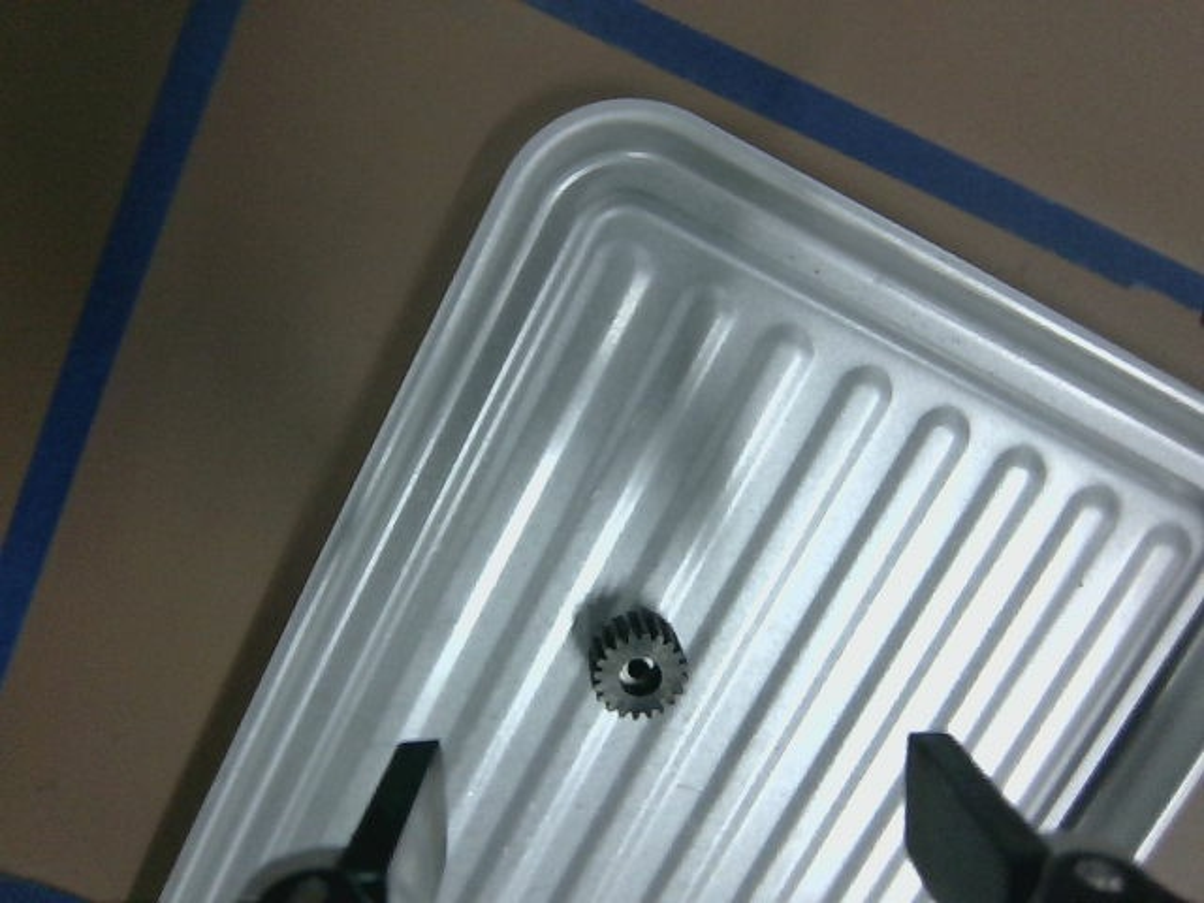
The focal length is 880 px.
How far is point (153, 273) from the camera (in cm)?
18.6
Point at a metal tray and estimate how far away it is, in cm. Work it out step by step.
Pixel: (704, 396)
Edge pixels: (361, 475), (1146, 848)
Apparent size = √((1146 − 361)² + (848 − 475)²) = 869 px
Real size ≈ 20.0 cm
Distance = focal length × real size ÷ apparent size = 880 × 20.0 ÷ 869 = 20.3 cm
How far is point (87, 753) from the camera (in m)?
0.203
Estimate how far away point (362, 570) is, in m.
0.194
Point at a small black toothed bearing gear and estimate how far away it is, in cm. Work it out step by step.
Pixel: (636, 659)
Edge pixels: (613, 620), (660, 712)
Apparent size = √((660 − 613)² + (712 − 620)²) = 103 px
Real size ≈ 2.2 cm
Distance = focal length × real size ÷ apparent size = 880 × 2.2 ÷ 103 = 18.8 cm
